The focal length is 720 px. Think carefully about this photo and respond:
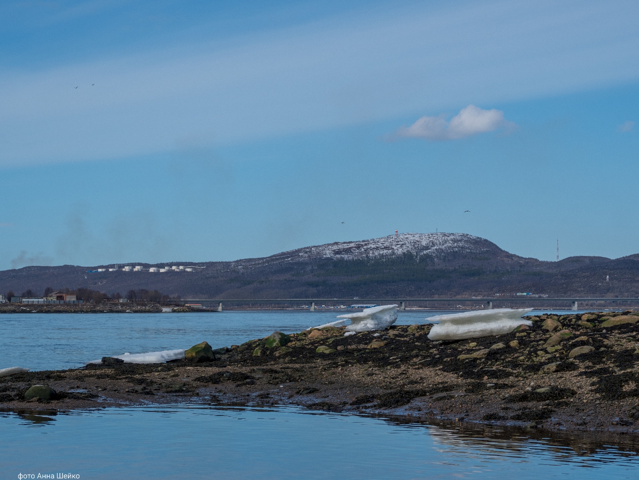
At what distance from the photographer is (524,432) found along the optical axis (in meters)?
17.1

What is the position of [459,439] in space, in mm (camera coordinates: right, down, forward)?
(3143, 4493, 16141)

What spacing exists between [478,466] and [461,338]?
15737 millimetres

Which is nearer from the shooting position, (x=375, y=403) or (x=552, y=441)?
(x=552, y=441)

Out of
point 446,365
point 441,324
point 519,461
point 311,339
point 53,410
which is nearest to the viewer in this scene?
point 519,461

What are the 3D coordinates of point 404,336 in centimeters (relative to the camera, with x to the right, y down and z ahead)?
(409, 460, 3431)

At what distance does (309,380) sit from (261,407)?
412cm

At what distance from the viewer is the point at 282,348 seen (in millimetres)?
34531

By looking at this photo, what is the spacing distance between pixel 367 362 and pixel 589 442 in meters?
12.9

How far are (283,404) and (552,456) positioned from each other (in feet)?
33.4

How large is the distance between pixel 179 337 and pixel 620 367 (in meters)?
55.0

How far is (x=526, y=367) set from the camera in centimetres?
2250

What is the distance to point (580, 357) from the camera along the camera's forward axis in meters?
22.5

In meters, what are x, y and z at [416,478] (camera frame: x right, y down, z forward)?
(1.72, 4.26, 12.80)

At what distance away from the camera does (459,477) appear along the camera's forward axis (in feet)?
41.8

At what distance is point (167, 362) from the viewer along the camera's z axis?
3222 cm

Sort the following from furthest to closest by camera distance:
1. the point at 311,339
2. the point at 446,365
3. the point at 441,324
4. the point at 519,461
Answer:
the point at 311,339
the point at 441,324
the point at 446,365
the point at 519,461

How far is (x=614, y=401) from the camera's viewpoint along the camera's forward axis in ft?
59.5

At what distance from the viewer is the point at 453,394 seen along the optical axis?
2116 cm

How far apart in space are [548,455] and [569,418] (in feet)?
12.0

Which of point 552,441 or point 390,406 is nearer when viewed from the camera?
point 552,441

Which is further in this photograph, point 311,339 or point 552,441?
point 311,339

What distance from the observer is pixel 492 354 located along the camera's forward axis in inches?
985
